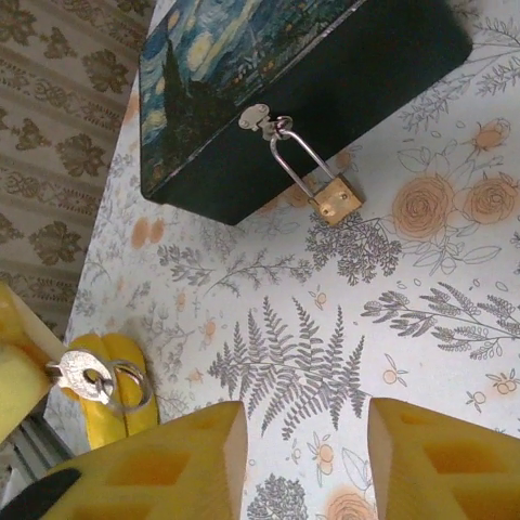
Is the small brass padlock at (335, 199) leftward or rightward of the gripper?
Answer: Right.
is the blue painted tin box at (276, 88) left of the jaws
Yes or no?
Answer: Yes.
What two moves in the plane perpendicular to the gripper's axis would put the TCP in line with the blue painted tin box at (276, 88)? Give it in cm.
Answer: 1.5 centimetres left, 5.8 centimetres up.
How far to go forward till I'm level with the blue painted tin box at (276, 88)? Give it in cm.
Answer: Roughly 19.9 centimetres.
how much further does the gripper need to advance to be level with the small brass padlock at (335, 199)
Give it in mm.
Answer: Roughly 204 millimetres.
